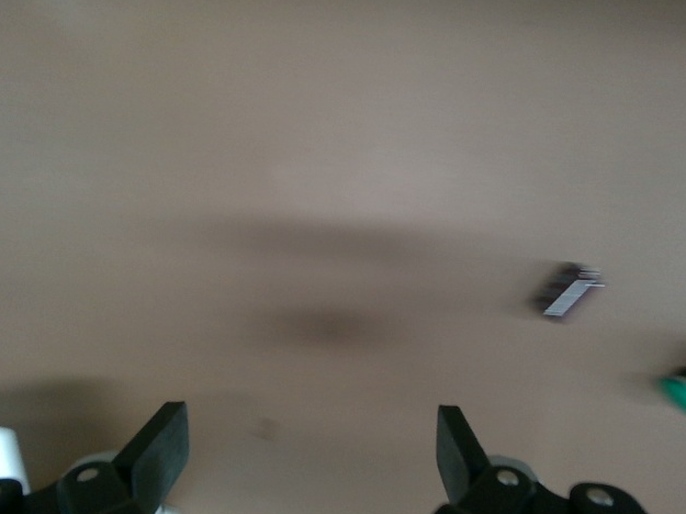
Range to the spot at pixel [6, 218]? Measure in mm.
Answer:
The spot at pixel [6, 218] sits 418 mm from the camera.
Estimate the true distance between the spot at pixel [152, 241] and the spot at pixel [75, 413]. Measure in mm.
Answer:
As the crow flies, the spot at pixel [152, 241] to the spot at pixel [75, 413] is 203 mm.
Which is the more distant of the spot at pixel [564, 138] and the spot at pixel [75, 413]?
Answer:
Between the spot at pixel [564, 138] and the spot at pixel [75, 413], the object deeper in the scene is the spot at pixel [75, 413].
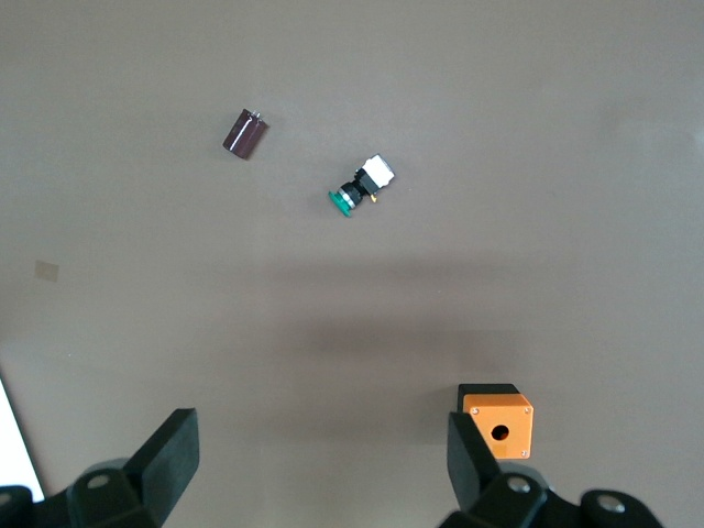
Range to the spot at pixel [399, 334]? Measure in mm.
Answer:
The spot at pixel [399, 334] sits 561 mm from the camera.
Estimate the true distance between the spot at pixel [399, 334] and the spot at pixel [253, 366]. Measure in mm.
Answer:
As the crow flies, the spot at pixel [399, 334] to the spot at pixel [253, 366] is 200 mm.
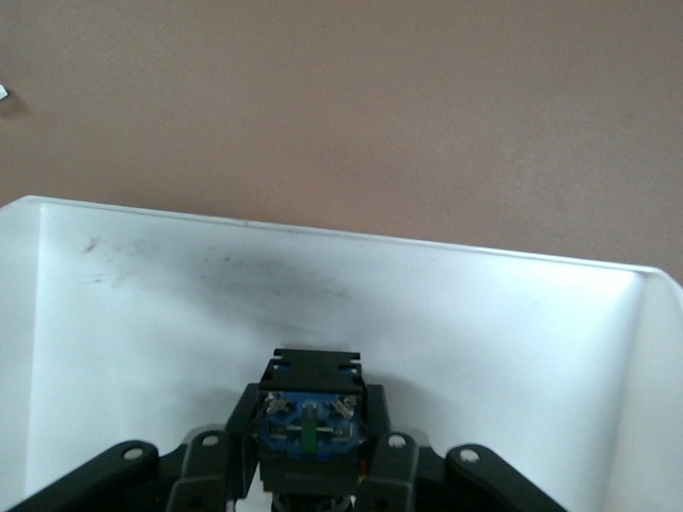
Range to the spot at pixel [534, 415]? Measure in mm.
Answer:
The spot at pixel [534, 415] sits 224 mm from the camera.
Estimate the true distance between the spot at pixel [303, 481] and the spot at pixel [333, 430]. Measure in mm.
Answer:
As the crow flies, the spot at pixel [303, 481] to the spot at pixel [333, 430] is 17 mm.
